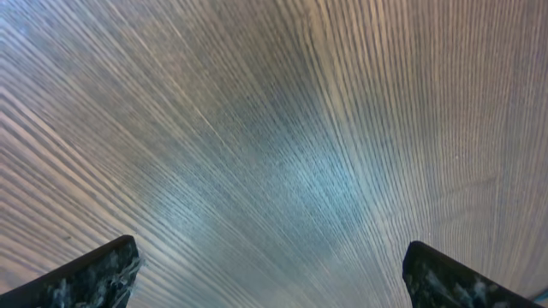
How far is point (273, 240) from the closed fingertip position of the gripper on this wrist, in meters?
0.12

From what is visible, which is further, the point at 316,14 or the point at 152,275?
the point at 152,275

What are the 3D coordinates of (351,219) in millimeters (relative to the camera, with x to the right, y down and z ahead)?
(57, 49, 208)

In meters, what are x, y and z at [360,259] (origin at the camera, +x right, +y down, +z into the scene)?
(0.076, 0.094, 0.247)

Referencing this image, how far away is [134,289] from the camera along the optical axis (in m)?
0.22

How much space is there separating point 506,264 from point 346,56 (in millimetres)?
329

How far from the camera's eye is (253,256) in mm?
219

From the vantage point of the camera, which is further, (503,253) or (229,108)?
(503,253)

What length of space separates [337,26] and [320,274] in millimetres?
213

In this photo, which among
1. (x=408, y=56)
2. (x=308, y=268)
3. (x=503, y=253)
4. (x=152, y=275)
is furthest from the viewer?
(x=503, y=253)

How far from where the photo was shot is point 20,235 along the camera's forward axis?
0.17 meters

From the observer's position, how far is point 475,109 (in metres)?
0.16

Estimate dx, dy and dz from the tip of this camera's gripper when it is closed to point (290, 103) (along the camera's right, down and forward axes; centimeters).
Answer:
(0.9, -6.0, 4.5)

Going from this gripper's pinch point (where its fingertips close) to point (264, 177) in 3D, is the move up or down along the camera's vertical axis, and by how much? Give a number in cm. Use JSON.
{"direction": "up", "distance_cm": 2.0}

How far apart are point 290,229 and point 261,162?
0.229 ft

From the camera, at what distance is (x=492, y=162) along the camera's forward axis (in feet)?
0.63

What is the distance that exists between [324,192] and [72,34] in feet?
0.51

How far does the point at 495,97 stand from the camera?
0.16 metres

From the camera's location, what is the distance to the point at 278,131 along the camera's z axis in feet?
0.49

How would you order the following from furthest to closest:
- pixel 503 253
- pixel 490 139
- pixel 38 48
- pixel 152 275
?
pixel 503 253
pixel 152 275
pixel 490 139
pixel 38 48

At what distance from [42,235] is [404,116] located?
0.755 feet

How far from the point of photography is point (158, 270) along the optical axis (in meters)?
0.21

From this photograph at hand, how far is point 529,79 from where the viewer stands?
6.02 inches

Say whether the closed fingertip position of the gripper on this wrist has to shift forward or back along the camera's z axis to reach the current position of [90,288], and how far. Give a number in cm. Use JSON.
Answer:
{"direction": "back", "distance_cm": 2.4}

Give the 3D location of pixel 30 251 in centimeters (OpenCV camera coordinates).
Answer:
(-15.9, 6.3, 17.9)

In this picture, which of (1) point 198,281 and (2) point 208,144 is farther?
(1) point 198,281
